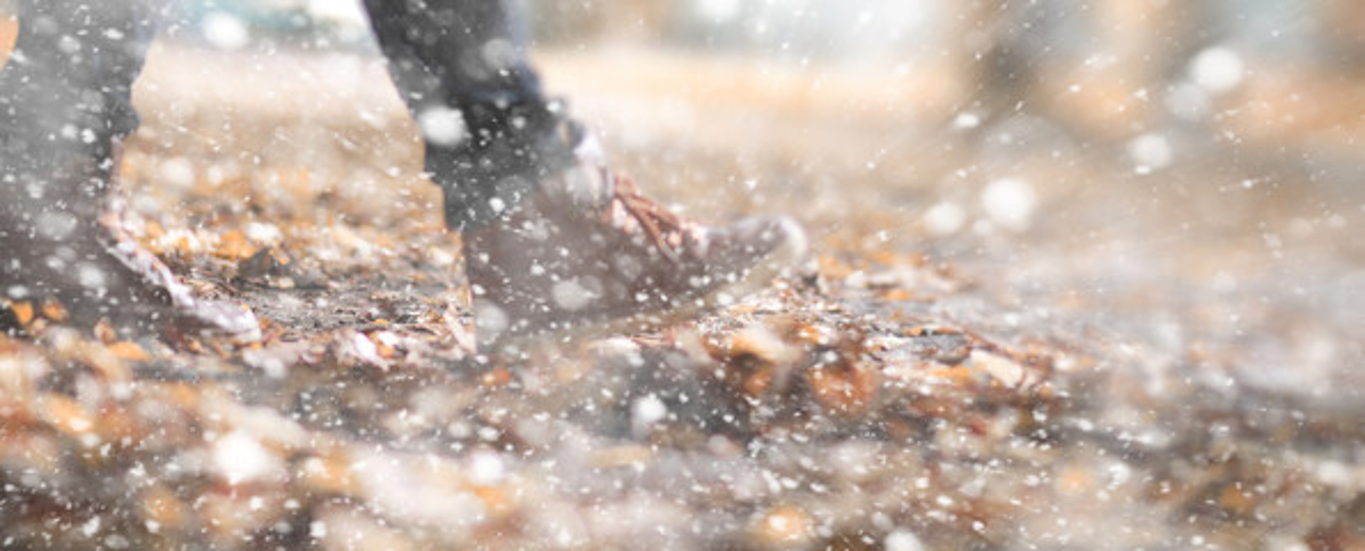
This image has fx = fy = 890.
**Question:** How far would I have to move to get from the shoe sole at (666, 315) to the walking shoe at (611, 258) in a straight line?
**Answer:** 0.07 meters

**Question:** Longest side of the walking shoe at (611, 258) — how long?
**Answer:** 0.27 meters

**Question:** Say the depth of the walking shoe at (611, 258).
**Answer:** 0.70 meters

